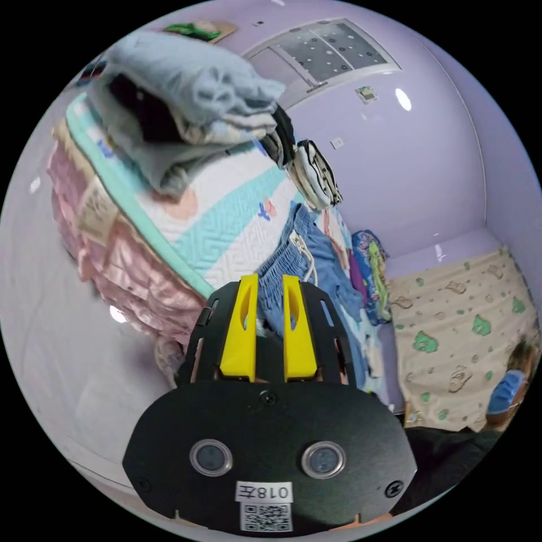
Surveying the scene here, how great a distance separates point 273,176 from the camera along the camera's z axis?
1.803ft

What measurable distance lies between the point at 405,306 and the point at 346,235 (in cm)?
121.1

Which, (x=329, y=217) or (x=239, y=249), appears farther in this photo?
(x=329, y=217)

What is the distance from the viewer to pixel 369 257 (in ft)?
5.939

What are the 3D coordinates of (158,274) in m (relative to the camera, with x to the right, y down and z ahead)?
(-0.209, -0.002, 0.247)

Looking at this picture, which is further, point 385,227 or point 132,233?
point 385,227

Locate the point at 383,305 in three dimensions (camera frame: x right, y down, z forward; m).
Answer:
(1.254, 0.336, 1.519)

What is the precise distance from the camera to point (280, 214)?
0.482m

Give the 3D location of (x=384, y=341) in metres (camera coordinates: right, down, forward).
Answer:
(1.408, 0.831, 1.608)

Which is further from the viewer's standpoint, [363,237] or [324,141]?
[363,237]

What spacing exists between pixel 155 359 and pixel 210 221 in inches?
30.57

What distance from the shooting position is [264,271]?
343 millimetres

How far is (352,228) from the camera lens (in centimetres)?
215.8

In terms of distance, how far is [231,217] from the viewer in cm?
29.8

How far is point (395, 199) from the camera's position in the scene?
1.653 metres

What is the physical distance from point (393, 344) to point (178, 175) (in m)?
2.284

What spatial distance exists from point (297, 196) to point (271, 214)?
0.403 metres

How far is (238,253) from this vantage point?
0.995 feet

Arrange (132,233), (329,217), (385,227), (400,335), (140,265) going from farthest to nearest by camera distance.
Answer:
(385,227)
(400,335)
(329,217)
(140,265)
(132,233)

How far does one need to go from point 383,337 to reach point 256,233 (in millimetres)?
2146

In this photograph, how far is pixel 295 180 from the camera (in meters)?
0.772

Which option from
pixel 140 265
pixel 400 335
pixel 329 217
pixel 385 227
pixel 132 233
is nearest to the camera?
pixel 132 233

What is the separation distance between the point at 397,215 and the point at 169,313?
107.32 inches
